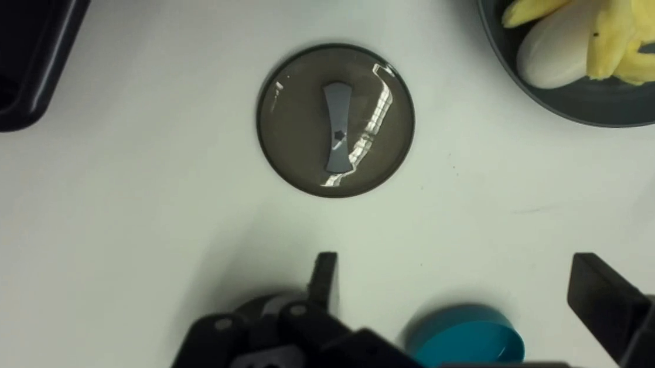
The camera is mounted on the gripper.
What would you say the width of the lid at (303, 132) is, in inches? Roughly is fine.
4 in
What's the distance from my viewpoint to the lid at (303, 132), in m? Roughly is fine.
0.31 m
